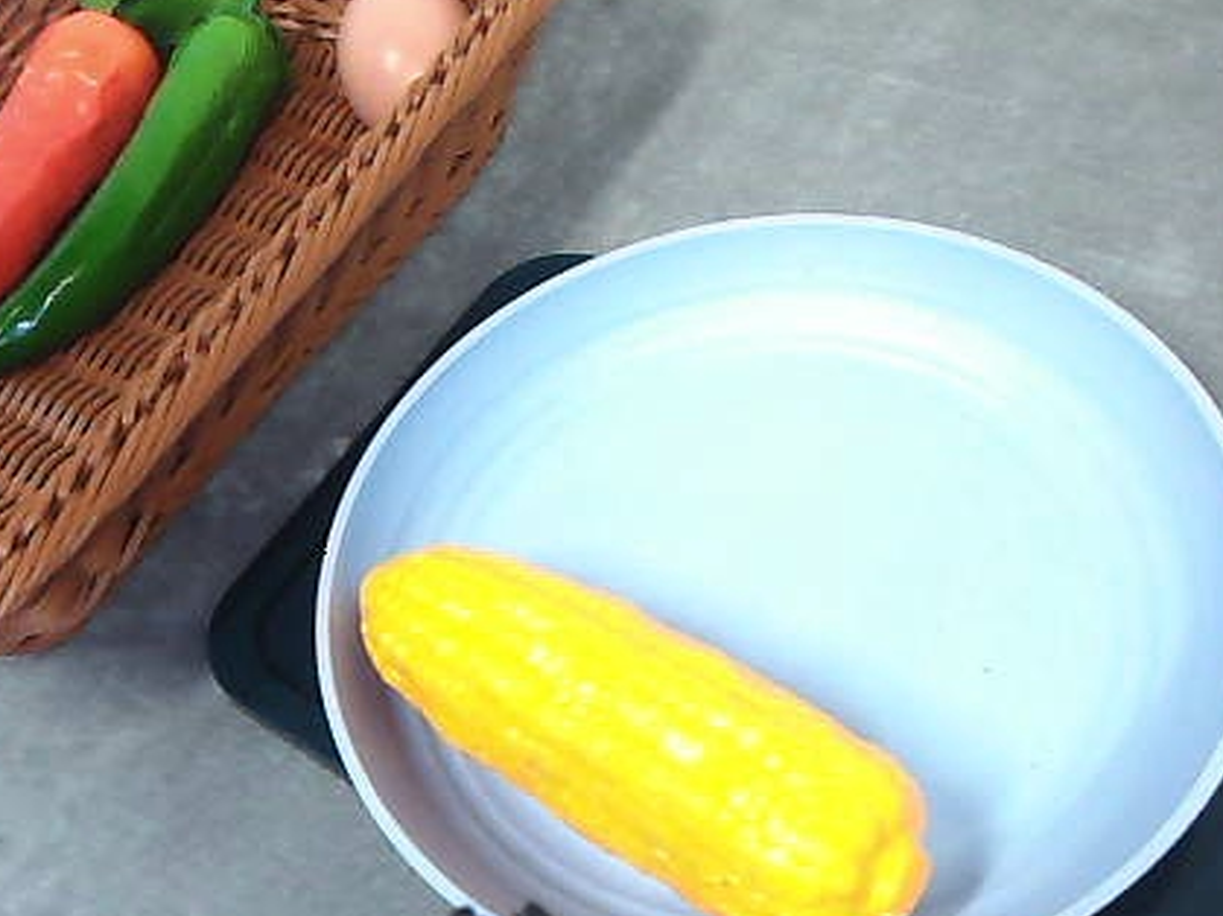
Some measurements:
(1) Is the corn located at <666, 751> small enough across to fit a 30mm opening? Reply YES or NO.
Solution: NO
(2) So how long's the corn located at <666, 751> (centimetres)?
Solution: 13.0cm
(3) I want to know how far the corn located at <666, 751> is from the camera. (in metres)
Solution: 0.243m
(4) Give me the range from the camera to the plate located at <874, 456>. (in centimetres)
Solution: 31.7cm
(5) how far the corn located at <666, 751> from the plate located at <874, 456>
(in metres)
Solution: 0.114m
